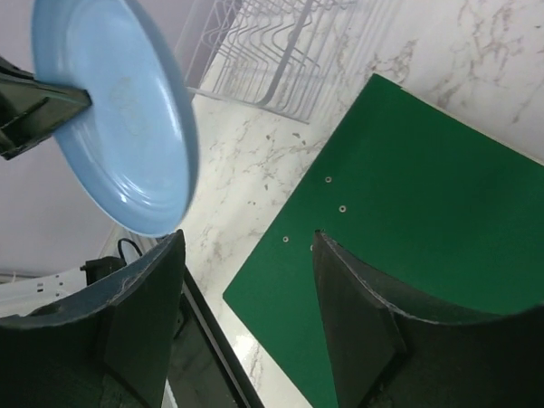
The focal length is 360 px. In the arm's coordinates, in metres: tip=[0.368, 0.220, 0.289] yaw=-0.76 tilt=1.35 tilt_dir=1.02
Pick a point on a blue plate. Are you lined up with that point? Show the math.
Blue plate: at (130, 147)
Going straight down, the gripper lands at: (452, 293)
Offset right in the picture ≈ -0.140 m
Offset up in the picture ≈ 0.105 m
Picture right, in the arm's axes = (cos(yaw), sin(yaw)) = (cos(-0.76), sin(-0.76)) = (0.725, -0.689)
Picture up, in the arm's axes = (-sin(yaw), cos(yaw)) = (0.689, 0.725)
Move = offset right × picture right + offset up × picture up = -0.140 × (0.725, -0.689) + 0.105 × (0.689, 0.725) = (-0.029, 0.173) m
Target = tip + move = (0.368, 0.220) + (-0.029, 0.173) = (0.339, 0.393) m
Length of the move = √((-0.029)² + 0.173²) = 0.175 m
Lined up (within 0.02 m)? 0.175 ≥ 0.02, so no
